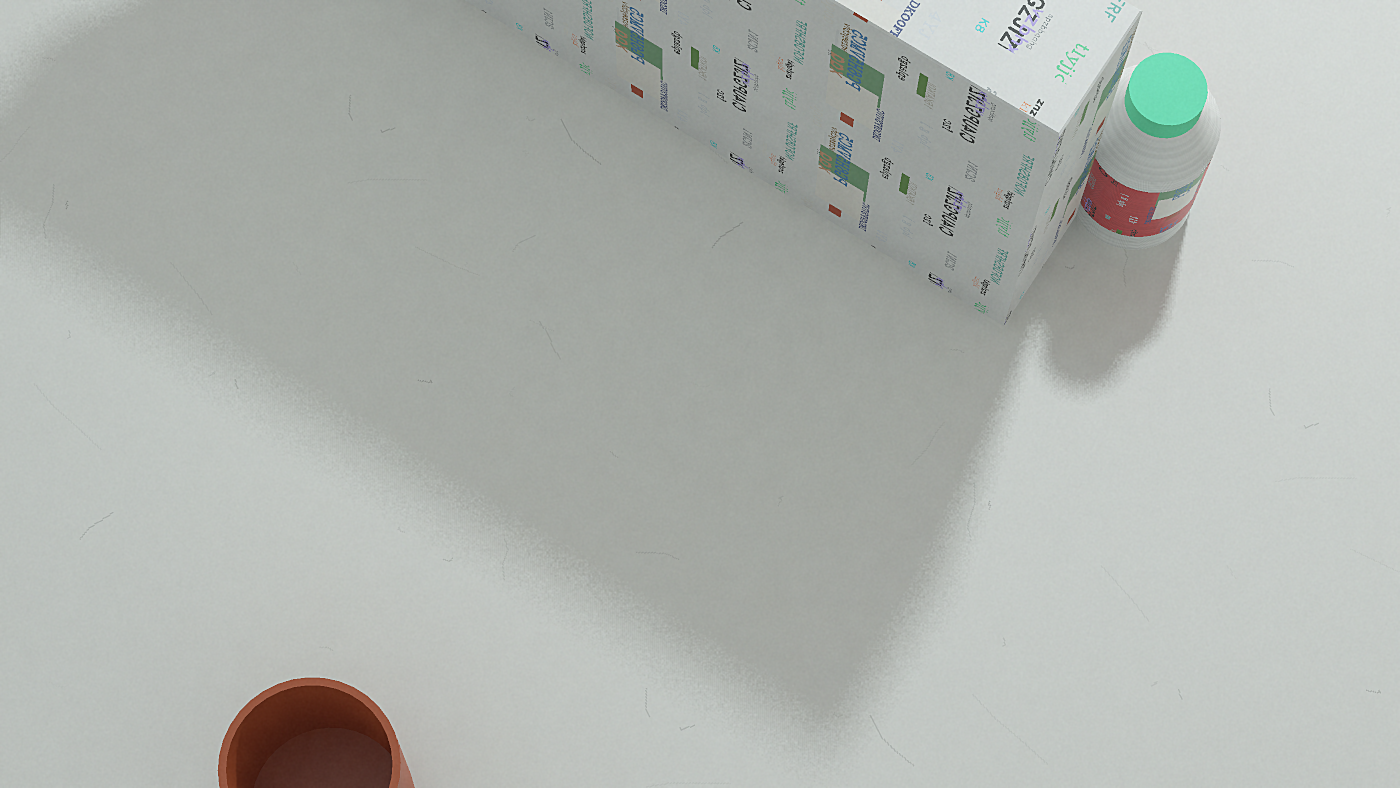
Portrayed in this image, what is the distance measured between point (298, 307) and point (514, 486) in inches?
4.59

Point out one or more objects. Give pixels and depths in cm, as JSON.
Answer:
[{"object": "bottle", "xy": [1151, 153], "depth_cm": 126.9}]

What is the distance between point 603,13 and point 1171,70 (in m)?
0.223

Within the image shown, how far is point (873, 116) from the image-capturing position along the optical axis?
1.228 metres

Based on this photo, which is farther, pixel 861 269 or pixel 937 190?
pixel 861 269

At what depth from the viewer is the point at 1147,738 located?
128.7 centimetres

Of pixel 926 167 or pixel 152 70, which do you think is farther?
pixel 152 70

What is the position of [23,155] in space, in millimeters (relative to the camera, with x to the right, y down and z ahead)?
(-278, -98, 1358)

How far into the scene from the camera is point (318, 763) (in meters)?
1.277

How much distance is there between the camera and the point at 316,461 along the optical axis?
1318mm

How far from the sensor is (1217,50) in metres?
1.376

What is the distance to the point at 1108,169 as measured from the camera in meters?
1.286

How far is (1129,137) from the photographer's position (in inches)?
49.95

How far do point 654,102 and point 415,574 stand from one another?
0.715 ft

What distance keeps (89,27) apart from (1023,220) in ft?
1.352

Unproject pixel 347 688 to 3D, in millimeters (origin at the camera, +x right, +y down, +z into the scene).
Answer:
(-129, 108, 1210)

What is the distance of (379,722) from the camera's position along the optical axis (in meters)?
1.212
